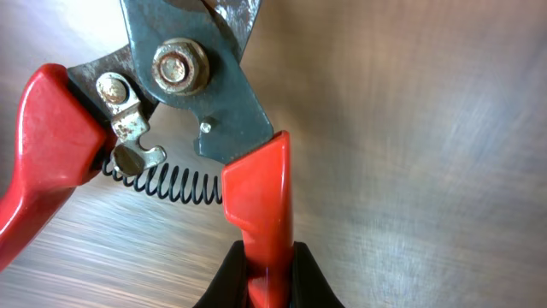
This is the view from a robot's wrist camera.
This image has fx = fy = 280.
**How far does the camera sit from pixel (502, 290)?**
Maybe 4.3 inches.

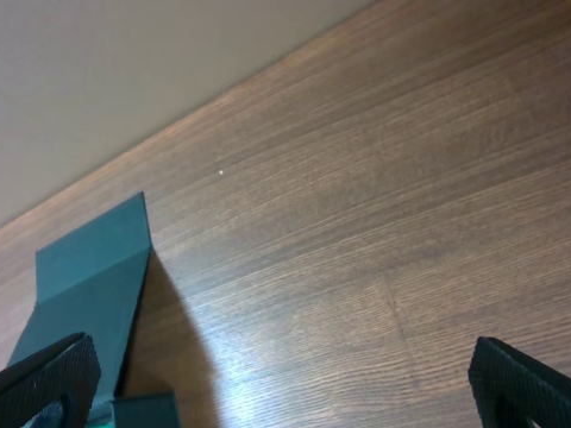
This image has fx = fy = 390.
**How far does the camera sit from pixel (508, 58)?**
Maybe 13.9 inches.

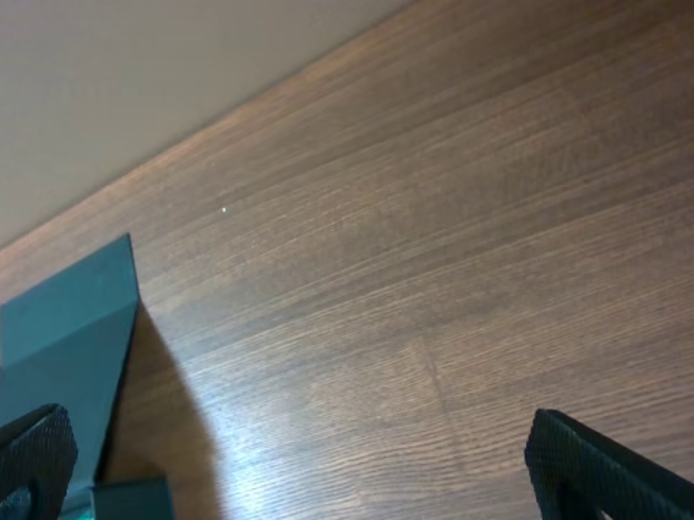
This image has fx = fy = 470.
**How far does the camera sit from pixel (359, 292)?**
Maybe 14.8 inches.

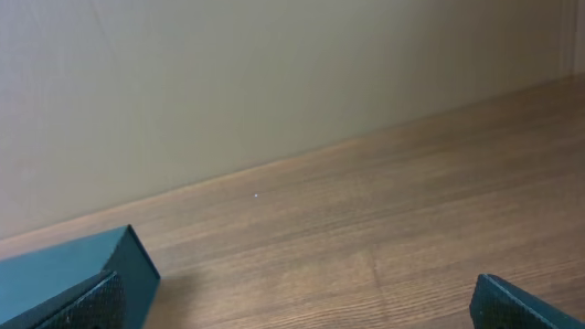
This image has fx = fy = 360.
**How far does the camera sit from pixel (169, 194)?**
Maybe 25.2 inches.

